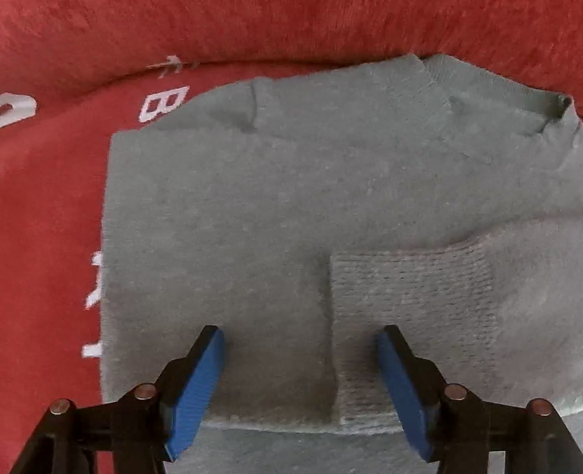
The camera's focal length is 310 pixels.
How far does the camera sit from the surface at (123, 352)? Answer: Roughly 13.2 cm.
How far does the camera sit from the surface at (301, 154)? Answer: Roughly 16.8 cm.
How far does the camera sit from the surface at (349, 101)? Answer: Roughly 17.3 cm.
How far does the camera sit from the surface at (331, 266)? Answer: Roughly 14.6 cm.
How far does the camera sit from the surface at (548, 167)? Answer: Roughly 16.5 cm.
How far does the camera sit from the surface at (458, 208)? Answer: Roughly 15.6 cm.
